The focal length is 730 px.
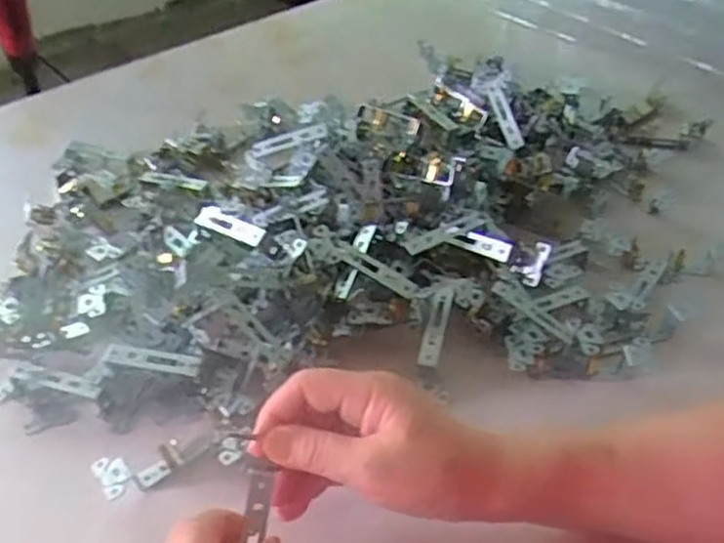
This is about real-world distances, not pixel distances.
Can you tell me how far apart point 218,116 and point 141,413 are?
1.202 ft

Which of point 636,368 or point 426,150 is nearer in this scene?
point 636,368

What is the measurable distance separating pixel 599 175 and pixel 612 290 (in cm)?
15.4

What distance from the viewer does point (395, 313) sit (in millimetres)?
538

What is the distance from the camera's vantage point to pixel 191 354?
0.50 m

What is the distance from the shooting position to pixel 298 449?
40.4 cm

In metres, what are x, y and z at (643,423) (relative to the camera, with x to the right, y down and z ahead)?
(0.162, 0.087, 0.418)

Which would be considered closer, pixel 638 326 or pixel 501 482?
pixel 501 482

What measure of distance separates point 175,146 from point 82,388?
0.31 meters

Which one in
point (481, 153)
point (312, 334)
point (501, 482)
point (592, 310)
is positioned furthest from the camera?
point (481, 153)

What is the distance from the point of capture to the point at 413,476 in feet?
1.24

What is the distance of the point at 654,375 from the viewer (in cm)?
54.1

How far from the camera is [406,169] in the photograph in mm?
653

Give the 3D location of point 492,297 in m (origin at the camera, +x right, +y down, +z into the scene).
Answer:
(0.100, 0.020, 0.559)

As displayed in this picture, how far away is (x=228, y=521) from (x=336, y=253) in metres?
0.22

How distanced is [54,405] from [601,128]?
0.58 m

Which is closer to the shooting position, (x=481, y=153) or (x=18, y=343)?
(x=18, y=343)

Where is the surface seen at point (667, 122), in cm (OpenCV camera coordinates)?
(32.7, -15.9, 77.7)

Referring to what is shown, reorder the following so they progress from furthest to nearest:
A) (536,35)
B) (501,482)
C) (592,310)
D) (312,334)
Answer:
(536,35) → (592,310) → (312,334) → (501,482)

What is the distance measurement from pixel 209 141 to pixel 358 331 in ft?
0.99

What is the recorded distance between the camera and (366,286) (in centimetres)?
55.0

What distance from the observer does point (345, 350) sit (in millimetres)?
542

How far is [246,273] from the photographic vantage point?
0.50 metres
